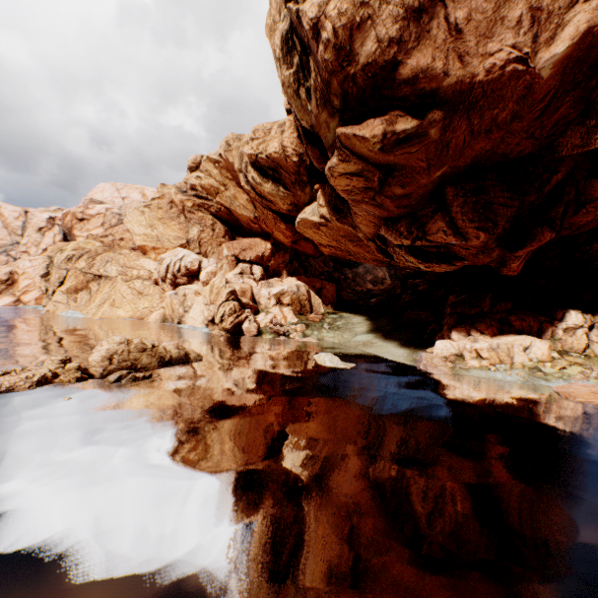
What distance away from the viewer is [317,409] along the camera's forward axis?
18599 mm

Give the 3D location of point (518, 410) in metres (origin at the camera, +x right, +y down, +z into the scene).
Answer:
(14.42, 7.32, 20.83)

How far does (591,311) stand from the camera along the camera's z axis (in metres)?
34.6

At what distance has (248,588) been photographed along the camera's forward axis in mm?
7228

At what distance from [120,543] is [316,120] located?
28.4 m

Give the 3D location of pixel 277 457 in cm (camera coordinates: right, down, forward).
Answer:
(-91, 661, 1304)

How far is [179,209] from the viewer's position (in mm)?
65036

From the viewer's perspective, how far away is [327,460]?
42.9ft

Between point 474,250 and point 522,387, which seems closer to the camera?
point 522,387

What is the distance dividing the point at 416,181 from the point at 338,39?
11634 millimetres

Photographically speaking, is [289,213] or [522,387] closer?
[522,387]

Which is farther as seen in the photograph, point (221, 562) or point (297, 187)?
point (297, 187)

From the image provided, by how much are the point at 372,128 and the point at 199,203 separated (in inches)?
1832

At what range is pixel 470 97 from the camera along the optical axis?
20762 millimetres

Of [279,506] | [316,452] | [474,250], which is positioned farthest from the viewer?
[474,250]

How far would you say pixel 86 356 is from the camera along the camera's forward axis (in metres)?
27.9

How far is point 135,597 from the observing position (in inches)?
269

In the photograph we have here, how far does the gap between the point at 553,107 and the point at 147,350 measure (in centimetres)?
3395

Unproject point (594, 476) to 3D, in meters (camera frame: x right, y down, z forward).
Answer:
(12.32, 7.40, 13.24)

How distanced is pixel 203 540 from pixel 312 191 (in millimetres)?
42480

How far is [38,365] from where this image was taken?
2378cm

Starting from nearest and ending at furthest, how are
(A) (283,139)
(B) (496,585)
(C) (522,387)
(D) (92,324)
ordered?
(B) (496,585) < (C) (522,387) < (A) (283,139) < (D) (92,324)

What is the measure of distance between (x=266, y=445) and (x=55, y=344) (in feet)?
96.9
